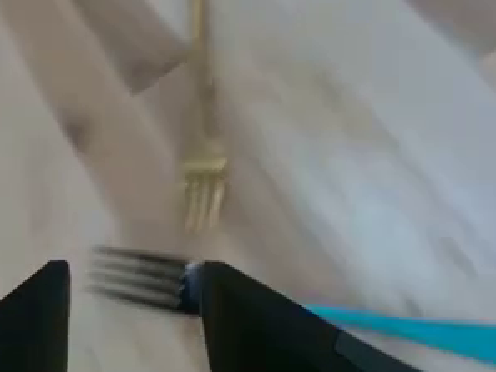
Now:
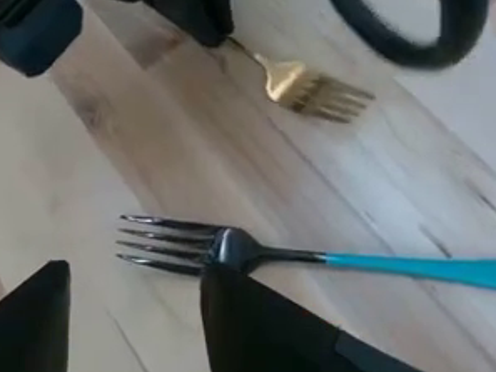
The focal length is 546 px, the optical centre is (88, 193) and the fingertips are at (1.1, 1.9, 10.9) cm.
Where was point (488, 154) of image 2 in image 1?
[467, 211]
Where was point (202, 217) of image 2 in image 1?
[177, 251]
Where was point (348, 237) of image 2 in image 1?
[319, 285]
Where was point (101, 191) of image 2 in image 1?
[82, 214]
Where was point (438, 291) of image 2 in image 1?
[403, 349]
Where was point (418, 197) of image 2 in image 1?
[392, 250]
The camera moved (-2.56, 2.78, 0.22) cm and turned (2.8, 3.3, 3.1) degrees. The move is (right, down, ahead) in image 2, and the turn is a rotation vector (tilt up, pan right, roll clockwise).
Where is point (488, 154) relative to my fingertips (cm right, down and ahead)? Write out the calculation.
Match in image 1: (467, 211)
Lens distortion: small
With the camera's turn undone = (467, 211) rotated by (-2.8, -3.3, -3.1) degrees = (424, 218)
Disparity in x = 424 − 488 = -64 px
Pixels from centre = 424 − 88 = 336 px
Depth = (focal length × move right − pixels from centre × move ahead) / disparity = (546 × (-2.56) − 336 × 0.22) / (-64) = (-1397.76 − 73.92) / (-64) = -1471.68 / (-64) = 23.0 cm
Right of the camera ≈ 17.1 cm
Down from the camera ≈ -1.7 cm
Offset = (right, down, depth) − fingertips = (17.1, -1.7, 23.0) − (1.1, 1.9, 10.9) = (16.0, -3.6, 12.1) cm
If I closed now, would that point be between the fingertips? no
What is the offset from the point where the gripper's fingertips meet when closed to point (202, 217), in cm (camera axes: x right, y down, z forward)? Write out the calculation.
Match in image 1: (177, 251)
Lens distortion: small
With the camera's turn undone = (177, 251) rotated by (-2.8, -3.3, -3.1) degrees = (149, 274)
Disparity in y = 274 − 217 = 57 px
Pixels from centre = 274 − 193 = 81 px
Depth = (focal length × move down − pixels from centre × move ahead) / disparity = (546 × 2.78 − 81 × 0.22) / 57 = (1517.88 − 17.82) / 57 = 1500.06 / 57 = 26.3 cm
Right of the camera = (x − centre x) × depth / focal length = (202 − 88) × 26.3 / 546 = 5.5 cm
Down from the camera = (y − centre y) × depth / focal length = (217 − 193) × 26.3 / 546 = 1.2 cm
Offset = (right, down, depth) − fingertips = (5.5, 1.2, 26.3) − (1.1, 1.9, 10.9) = (4.4, -0.7, 15.4) cm
If I closed now, would that point be between the fingertips? no
